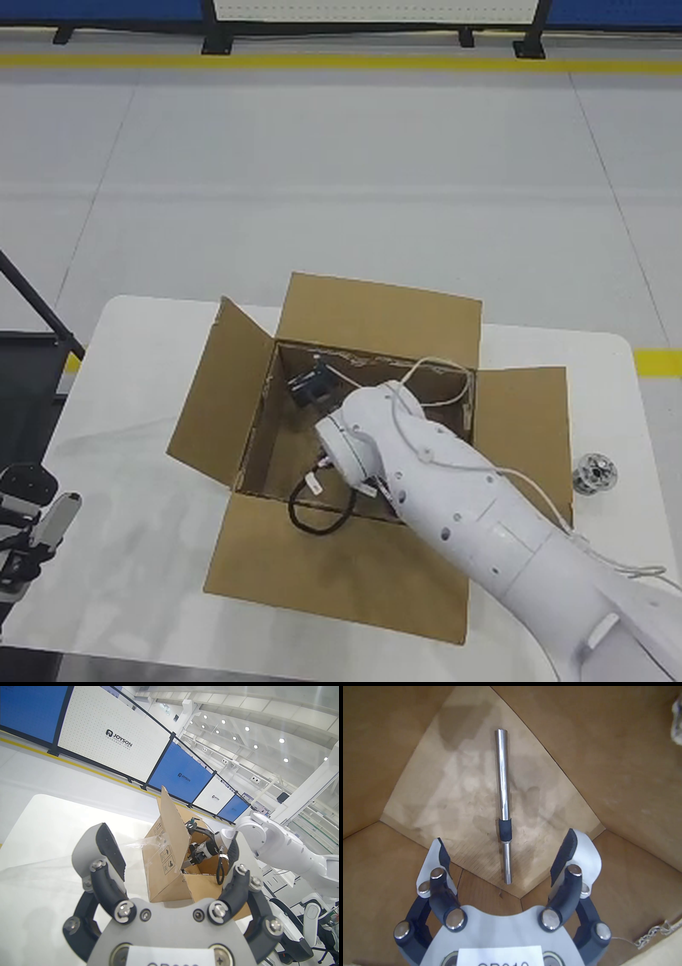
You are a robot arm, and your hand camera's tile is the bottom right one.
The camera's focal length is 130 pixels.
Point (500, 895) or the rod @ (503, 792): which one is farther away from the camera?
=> Point (500, 895).
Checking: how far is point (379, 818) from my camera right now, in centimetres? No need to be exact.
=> 17 centimetres.
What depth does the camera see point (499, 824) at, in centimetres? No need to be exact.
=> 18 centimetres.
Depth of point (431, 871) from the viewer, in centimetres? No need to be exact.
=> 9 centimetres.
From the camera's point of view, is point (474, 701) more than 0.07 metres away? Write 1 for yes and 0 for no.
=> 1
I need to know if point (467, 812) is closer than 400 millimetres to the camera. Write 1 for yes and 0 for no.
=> 1
